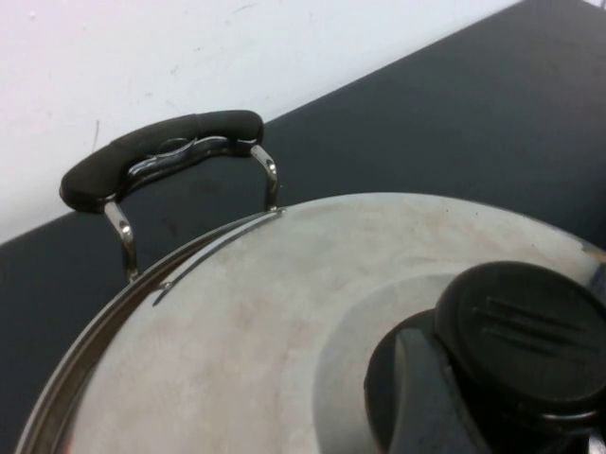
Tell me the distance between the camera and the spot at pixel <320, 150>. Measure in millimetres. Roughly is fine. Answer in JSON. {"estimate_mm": 471}
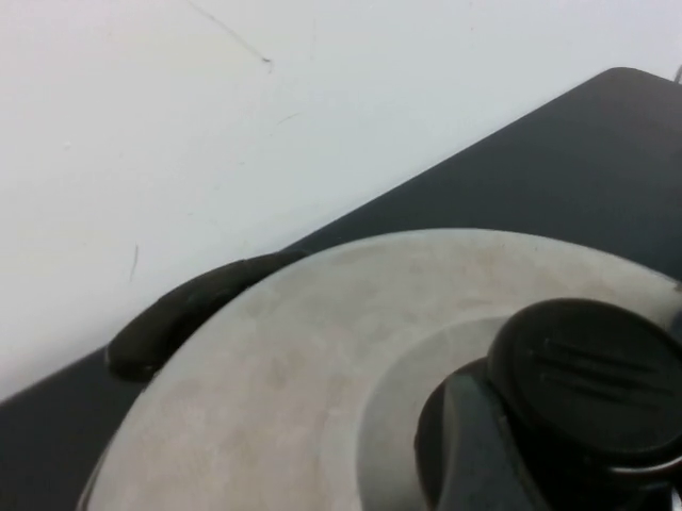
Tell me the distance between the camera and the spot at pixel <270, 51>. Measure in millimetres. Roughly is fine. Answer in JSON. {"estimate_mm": 358}
